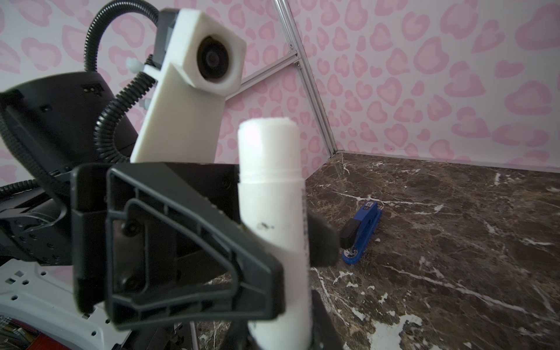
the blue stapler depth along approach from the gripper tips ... 10.1 inches
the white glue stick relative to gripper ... left: 0.0 inches, up: 1.9 inches, back: 0.4 inches
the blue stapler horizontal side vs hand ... right
